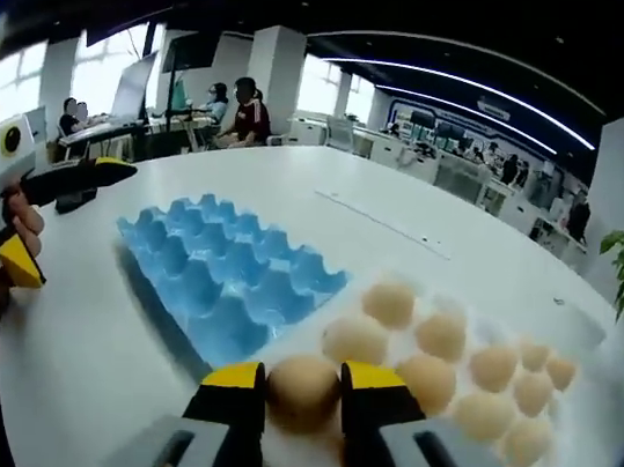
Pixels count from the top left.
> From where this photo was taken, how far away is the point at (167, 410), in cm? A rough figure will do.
Approximately 10 cm.
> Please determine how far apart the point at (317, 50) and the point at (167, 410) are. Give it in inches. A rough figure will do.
Approximately 236 in.
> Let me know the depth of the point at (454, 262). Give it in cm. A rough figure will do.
Approximately 35 cm.
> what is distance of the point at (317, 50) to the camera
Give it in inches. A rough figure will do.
Approximately 170 in.
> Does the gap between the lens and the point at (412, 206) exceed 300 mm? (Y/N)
Y.
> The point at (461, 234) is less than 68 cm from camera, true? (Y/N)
Y.
